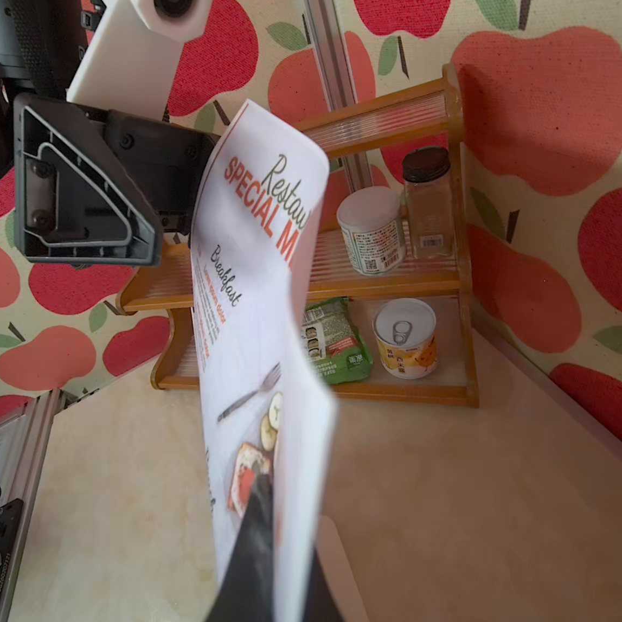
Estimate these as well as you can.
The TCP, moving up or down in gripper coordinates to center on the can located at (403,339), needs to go 0.16 m down.
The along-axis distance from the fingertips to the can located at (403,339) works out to 0.31 m.
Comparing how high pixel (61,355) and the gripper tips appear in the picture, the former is higher.
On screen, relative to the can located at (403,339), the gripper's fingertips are lower.
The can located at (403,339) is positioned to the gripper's right.
